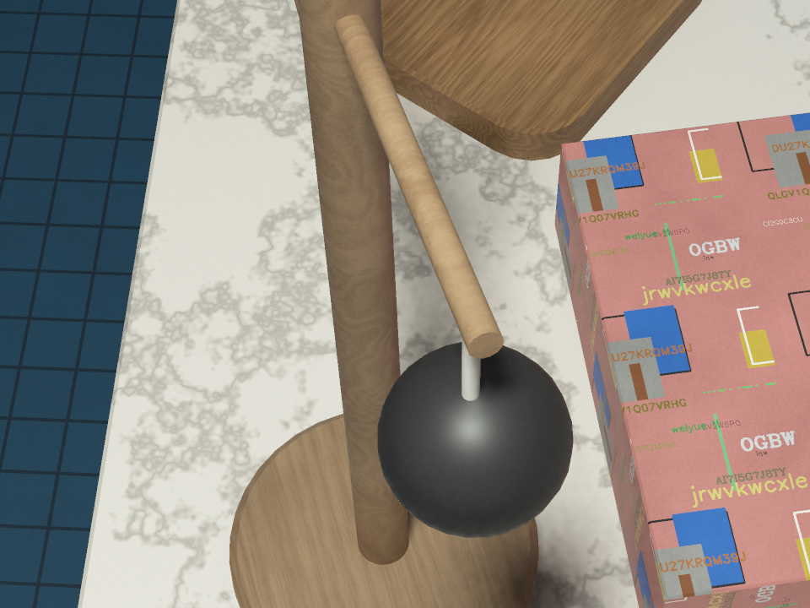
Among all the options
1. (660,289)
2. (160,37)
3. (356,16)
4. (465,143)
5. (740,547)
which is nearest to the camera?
(356,16)

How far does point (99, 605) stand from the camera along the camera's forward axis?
62.8 centimetres

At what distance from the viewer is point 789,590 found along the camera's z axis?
0.57 m

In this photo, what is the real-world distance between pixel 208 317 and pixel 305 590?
0.413ft

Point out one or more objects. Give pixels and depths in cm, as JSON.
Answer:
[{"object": "ball", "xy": [475, 442], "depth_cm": 34.6}]

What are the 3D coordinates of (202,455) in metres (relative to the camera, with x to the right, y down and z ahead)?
(-0.074, 0.055, 0.658)

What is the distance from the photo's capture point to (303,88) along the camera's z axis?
2.448 ft

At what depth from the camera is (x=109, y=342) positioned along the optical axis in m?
1.43

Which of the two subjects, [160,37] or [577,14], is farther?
[160,37]

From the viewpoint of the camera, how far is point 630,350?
0.61 meters

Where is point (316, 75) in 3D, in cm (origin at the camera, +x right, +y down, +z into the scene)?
(-1.9, -5.0, 39.6)

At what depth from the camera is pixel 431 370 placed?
0.35 meters

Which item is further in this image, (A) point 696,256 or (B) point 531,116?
(B) point 531,116

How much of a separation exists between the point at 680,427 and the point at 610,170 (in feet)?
0.35

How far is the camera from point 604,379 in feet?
2.08

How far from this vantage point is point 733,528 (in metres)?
0.58

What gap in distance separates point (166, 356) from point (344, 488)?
9.4 cm

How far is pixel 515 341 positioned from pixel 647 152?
0.285 feet
